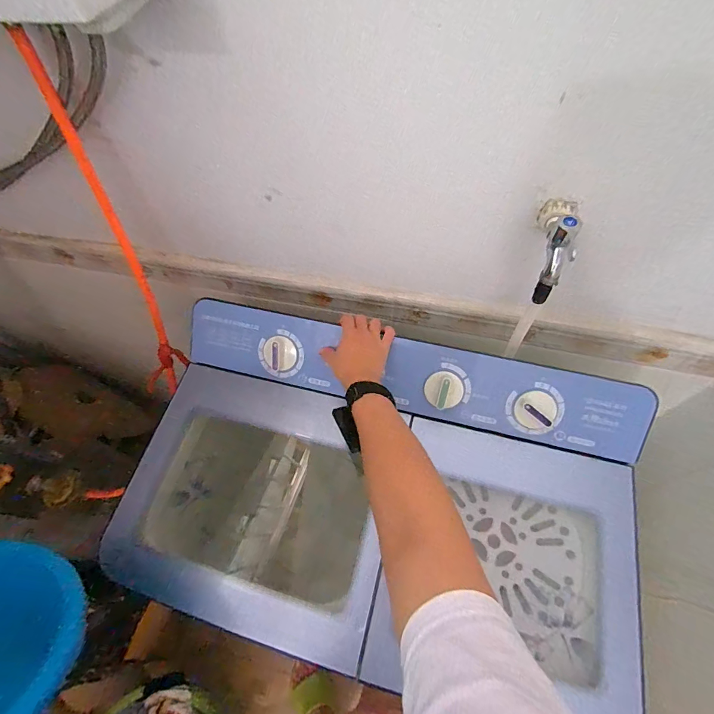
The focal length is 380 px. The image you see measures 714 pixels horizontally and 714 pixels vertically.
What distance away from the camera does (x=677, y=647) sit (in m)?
0.622

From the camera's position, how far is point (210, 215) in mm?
657

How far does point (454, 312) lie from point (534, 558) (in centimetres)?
40.4

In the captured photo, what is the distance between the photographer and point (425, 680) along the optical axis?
219 millimetres

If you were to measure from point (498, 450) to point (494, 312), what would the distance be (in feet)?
0.768

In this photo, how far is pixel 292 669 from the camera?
3.637 ft

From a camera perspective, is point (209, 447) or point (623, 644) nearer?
point (623, 644)

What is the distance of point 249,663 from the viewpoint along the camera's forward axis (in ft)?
3.469

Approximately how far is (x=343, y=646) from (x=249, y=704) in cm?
81.0

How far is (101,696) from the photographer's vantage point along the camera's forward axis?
91.6 centimetres

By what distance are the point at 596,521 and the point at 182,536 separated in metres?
0.652

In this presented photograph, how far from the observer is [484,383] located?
58.9cm

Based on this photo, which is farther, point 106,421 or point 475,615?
point 106,421

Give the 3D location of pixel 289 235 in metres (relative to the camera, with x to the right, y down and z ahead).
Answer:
(-0.118, -0.214, 0.662)

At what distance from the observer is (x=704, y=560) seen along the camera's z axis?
0.608 meters

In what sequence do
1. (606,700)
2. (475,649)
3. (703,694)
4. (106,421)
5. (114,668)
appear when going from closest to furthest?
(475,649) → (606,700) → (703,694) → (114,668) → (106,421)

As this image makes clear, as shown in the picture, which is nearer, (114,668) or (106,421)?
(114,668)

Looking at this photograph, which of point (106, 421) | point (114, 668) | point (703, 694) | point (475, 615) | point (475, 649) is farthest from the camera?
point (106, 421)

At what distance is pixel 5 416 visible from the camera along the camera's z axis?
101.8 centimetres

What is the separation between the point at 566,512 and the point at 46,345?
133.2 centimetres

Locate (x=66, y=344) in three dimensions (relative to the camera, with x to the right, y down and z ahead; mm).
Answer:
(-859, -39, 1127)

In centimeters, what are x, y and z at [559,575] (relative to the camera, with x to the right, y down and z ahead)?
(29.1, 31.3, 54.1)

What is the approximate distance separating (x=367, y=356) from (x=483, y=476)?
287 mm
